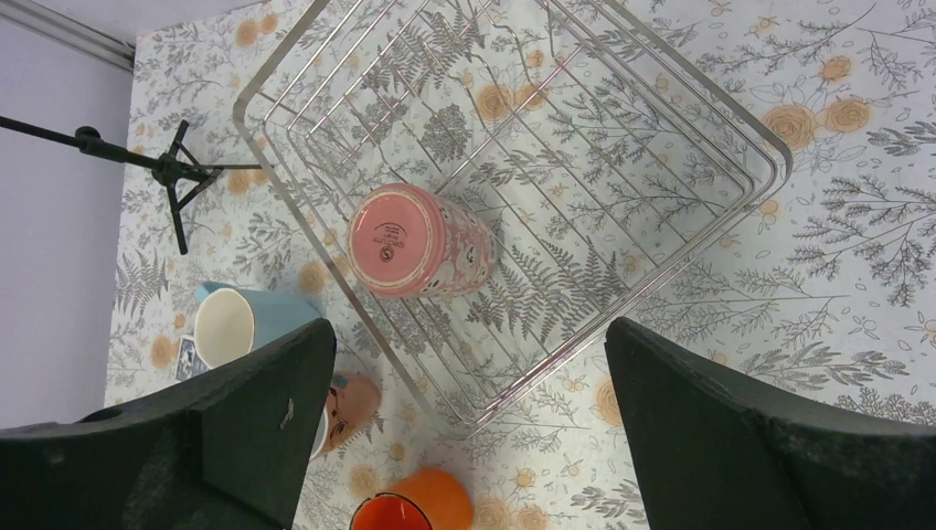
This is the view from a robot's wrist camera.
If a plate must go to the left of both the light blue mug at pixel column 245, row 317 and the bright orange mug at pixel column 427, row 502 in the image, which one must it go beside, the light blue mug at pixel column 245, row 317 or the bright orange mug at pixel column 427, row 502?
the light blue mug
From the camera's view, which of the two is not the leftmost: the bright orange mug at pixel column 427, row 502 or the light blue mug at pixel column 245, row 317?
the bright orange mug
